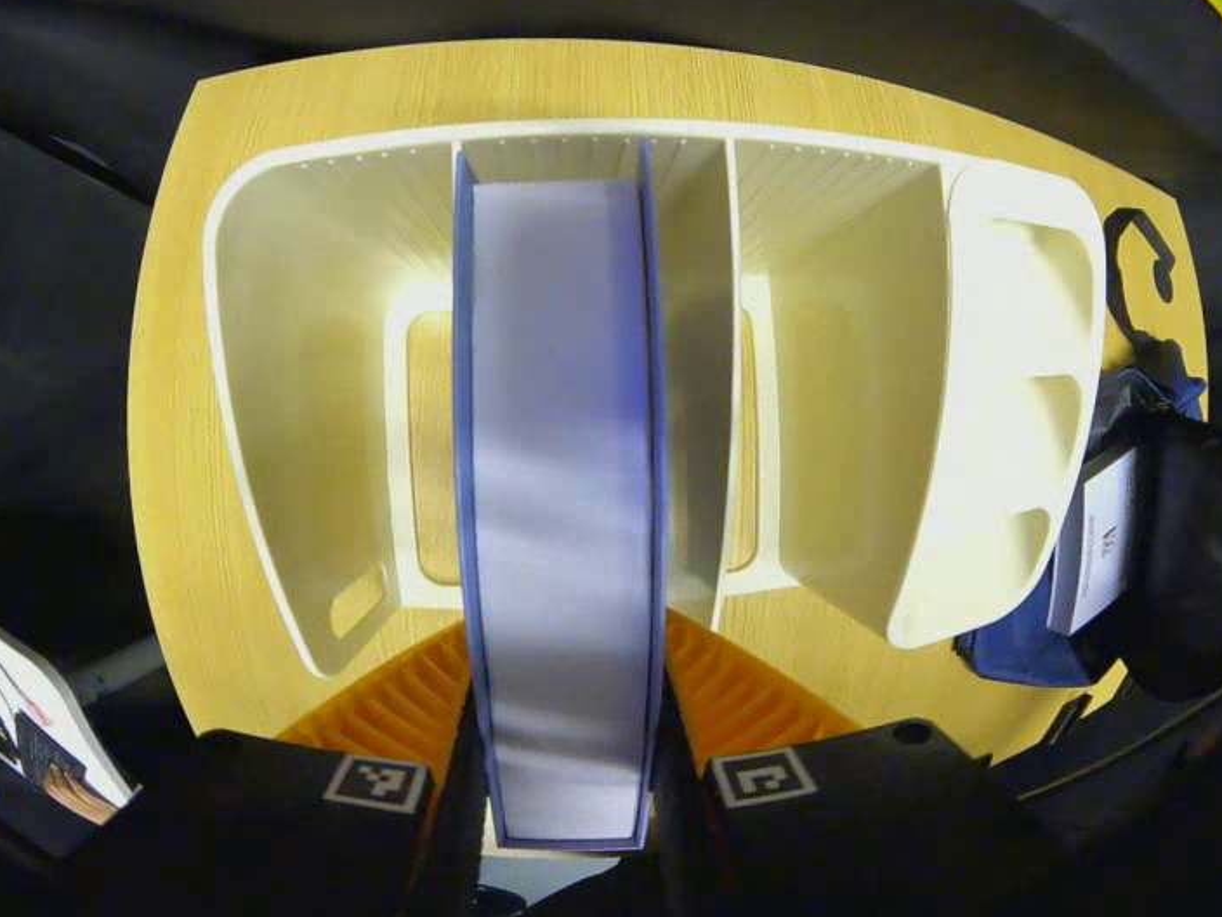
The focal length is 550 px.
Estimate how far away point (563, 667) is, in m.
0.102
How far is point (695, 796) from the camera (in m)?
0.062
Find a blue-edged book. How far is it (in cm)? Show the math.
Location: (563, 502)
Endpoints: (458, 504), (664, 498)
Span in pixels = √((664 − 458)² + (504 − 498)²) = 206 px
True span ≈ 4.1 cm
Distance = focal length × true span / span in pixels = 550 × 4.1 / 206 = 10.9 cm
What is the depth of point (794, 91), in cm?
33.4
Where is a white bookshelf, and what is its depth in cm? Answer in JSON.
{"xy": [299, 329], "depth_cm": 19.8}
